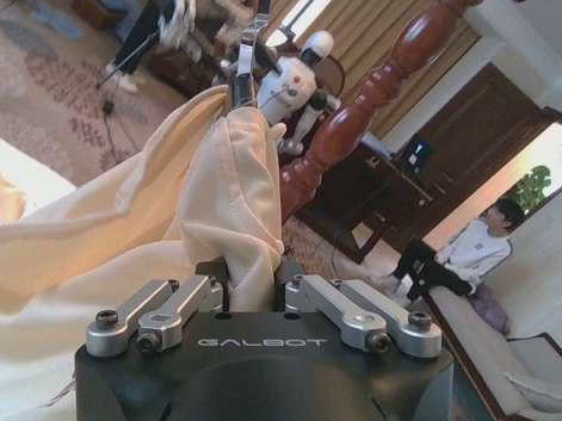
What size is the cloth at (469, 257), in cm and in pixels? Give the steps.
Actual size ≈ 38.4 cm
Edges: (454, 271), (492, 236)
Size in pixels = √((492 - 454)² + (271 - 236)²) = 52 px
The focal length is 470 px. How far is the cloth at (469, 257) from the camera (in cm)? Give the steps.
Depth = focal length · actual size / size in pixels = 470 · 38.4 / 52 = 347.1 cm
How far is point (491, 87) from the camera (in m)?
4.502
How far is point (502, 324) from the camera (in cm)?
346.6
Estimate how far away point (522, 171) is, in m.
4.717
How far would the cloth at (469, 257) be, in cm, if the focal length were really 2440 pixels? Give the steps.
Depth = focal length · actual size / size in pixels = 2440 · 38.4 / 52 = 1801.8 cm
